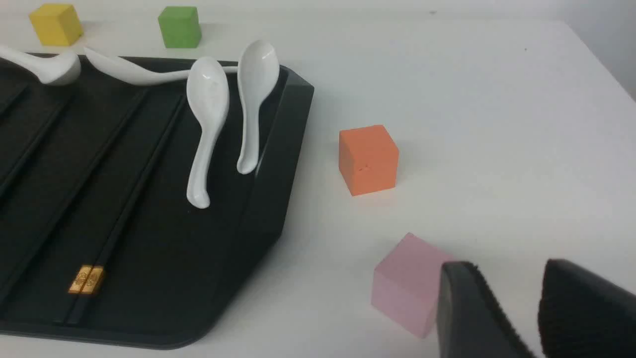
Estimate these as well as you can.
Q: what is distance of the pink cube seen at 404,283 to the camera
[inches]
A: 9
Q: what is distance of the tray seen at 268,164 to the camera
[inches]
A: 13
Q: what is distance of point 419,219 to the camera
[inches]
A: 12
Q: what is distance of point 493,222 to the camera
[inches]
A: 12
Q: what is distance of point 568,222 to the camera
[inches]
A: 12
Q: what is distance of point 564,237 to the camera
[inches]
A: 11
